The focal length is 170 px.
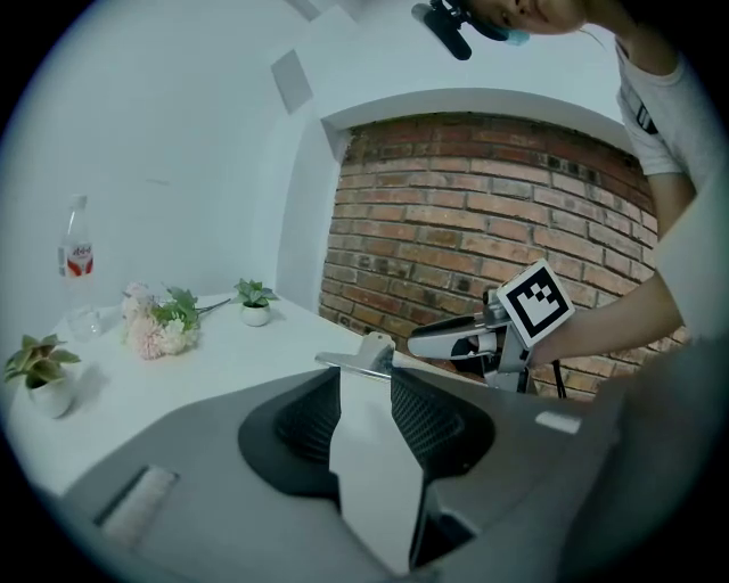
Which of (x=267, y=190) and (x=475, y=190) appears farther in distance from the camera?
(x=267, y=190)

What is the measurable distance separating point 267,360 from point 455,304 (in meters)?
0.46

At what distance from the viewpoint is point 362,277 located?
1.928ft

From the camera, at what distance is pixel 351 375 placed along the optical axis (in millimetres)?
244

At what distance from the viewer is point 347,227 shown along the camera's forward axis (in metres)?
0.60

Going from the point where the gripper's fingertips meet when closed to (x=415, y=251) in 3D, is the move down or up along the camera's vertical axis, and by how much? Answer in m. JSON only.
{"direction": "up", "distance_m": 0.162}

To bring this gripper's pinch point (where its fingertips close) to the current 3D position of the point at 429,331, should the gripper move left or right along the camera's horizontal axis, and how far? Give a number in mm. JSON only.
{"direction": "right", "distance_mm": 75}

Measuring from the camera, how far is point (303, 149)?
0.46 metres

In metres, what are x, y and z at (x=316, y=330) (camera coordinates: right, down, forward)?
(-0.110, 0.094, 0.356)

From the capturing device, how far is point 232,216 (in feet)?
1.49

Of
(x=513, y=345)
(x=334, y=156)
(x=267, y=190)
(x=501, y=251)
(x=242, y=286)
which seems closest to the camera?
(x=513, y=345)

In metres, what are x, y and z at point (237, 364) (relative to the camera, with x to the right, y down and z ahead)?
(-0.185, 0.111, 0.200)

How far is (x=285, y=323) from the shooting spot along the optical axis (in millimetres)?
352

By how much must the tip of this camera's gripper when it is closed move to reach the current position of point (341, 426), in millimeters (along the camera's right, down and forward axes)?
(-36, 99, 47)

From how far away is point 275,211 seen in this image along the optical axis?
50.0 cm

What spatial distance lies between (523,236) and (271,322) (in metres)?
0.65

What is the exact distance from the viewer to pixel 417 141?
452 mm

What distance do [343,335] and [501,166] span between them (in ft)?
2.02

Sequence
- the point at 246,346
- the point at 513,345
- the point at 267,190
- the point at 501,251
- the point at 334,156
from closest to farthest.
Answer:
1. the point at 513,345
2. the point at 246,346
3. the point at 501,251
4. the point at 267,190
5. the point at 334,156

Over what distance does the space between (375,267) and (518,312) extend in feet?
1.49

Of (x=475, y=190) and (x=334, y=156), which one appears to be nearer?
(x=475, y=190)

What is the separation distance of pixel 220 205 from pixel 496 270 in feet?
2.71

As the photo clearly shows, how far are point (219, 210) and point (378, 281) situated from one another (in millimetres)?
568

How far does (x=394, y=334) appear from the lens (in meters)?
0.54

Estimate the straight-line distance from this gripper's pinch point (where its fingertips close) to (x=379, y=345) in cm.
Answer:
15.9

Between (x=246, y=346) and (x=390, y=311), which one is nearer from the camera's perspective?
(x=246, y=346)

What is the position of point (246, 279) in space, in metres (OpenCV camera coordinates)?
(-0.426, -0.028, 0.536)
